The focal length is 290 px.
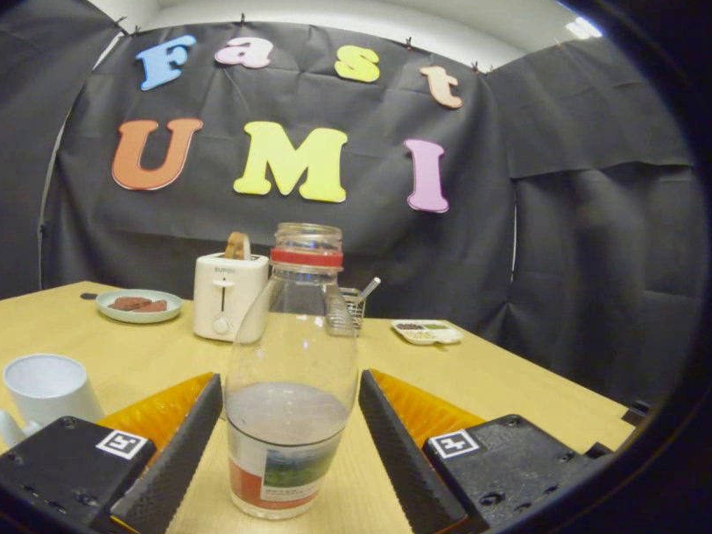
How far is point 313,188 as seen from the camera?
80.8 centimetres

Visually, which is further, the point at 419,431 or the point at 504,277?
the point at 504,277

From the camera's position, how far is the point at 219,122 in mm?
728

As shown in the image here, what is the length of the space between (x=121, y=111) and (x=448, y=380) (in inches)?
50.97

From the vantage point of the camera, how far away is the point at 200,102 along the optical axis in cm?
70.7

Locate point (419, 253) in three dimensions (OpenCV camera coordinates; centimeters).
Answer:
(20.5, -4.8, 89.8)

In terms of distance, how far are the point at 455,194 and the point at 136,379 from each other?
102.5 cm

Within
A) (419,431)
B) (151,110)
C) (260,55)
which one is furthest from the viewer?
(260,55)

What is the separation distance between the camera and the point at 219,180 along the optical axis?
0.73 m

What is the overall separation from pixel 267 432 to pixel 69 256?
1.01m

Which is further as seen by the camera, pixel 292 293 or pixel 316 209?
pixel 316 209

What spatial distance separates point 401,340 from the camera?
22.55 inches

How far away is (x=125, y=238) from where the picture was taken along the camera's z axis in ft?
2.11

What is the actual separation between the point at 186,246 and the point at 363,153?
631 millimetres

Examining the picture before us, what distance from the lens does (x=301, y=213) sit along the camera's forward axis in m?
0.80

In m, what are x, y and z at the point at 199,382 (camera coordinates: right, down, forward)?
(-0.076, 0.069, 0.119)

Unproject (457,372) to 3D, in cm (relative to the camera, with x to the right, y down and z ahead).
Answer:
(17.5, 19.3, 42.2)

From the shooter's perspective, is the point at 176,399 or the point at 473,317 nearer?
the point at 176,399

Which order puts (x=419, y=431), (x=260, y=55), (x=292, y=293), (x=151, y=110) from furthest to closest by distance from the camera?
(x=260, y=55) > (x=151, y=110) > (x=292, y=293) > (x=419, y=431)

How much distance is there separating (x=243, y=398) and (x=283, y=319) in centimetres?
4.7

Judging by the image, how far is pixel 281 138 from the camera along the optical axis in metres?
0.78

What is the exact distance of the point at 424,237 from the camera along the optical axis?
2.960 ft

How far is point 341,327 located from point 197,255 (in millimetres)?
726
